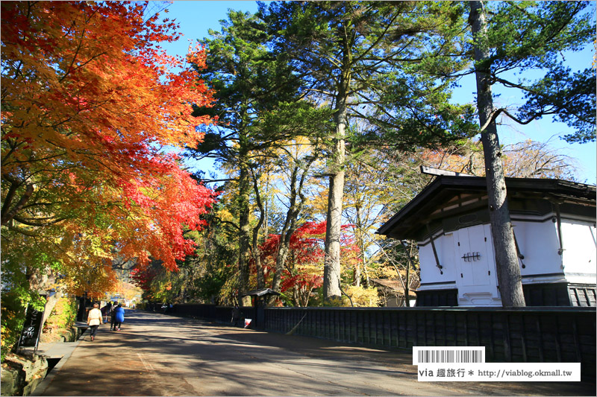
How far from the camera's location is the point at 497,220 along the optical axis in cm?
966

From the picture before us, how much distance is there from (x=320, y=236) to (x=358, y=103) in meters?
9.66

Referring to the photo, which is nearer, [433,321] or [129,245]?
[433,321]

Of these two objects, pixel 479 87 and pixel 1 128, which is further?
pixel 479 87

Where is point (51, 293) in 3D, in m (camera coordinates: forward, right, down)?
(14.43, -9.49, 3.66)

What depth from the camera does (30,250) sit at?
915 centimetres

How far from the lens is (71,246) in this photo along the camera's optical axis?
485 inches

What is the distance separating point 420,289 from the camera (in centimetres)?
1522

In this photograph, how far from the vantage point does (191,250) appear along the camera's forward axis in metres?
21.9

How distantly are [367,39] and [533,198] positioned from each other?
11175mm

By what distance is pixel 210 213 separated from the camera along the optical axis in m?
25.8

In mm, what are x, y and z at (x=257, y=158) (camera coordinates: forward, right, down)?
(25531, -2761, -2736)

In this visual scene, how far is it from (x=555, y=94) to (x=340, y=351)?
8951 mm

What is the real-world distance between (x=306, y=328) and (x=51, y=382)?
1178 cm

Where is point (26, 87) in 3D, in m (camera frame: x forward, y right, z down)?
(6.05, -4.37, -1.79)

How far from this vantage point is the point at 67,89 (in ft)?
21.1

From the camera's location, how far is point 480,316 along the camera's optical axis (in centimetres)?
882

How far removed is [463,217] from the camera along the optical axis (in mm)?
13086

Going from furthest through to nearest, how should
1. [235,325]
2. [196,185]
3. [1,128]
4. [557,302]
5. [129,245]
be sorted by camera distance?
[235,325] > [196,185] > [129,245] > [557,302] > [1,128]

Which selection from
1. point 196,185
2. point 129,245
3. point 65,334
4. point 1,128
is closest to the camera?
point 1,128

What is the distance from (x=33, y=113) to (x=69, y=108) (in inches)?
21.5

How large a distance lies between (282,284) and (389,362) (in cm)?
1863

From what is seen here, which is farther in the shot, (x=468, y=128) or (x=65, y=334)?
(x=65, y=334)
